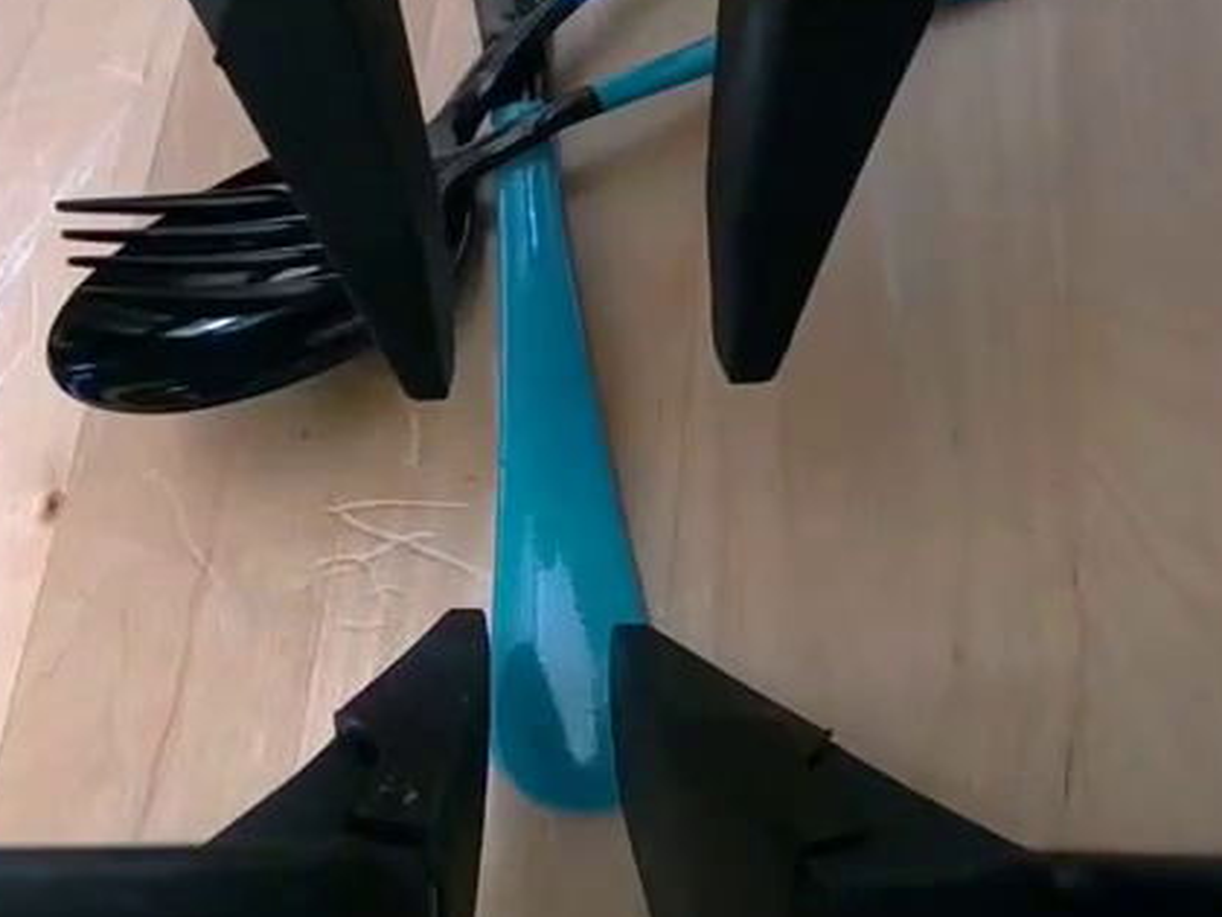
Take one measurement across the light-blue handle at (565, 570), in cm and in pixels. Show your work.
Actual span ≈ 7.1 cm
Edge pixels: (562, 810), (571, 263)
Span in pixels = √((571 − 562)² + (810 − 263)²) = 547 px
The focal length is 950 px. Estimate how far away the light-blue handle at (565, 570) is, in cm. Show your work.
Distance = focal length × actual span ÷ span in pixels = 950 × 7.1 ÷ 547 = 12.3 cm
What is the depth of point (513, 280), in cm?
12.9
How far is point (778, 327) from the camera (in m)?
0.090
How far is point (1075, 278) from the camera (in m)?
0.116
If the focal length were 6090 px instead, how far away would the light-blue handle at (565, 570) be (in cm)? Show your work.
Distance = focal length × actual span ÷ span in pixels = 6090 × 7.1 ÷ 547 = 79.0 cm
